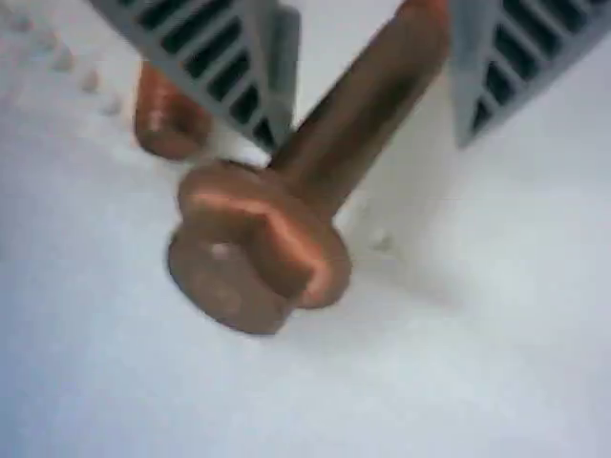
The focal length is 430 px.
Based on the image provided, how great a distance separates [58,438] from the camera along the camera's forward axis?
0.151 meters

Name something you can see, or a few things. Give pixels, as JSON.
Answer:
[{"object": "copper bolt", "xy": [253, 253]}]

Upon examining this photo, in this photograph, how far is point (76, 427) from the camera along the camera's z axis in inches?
5.92
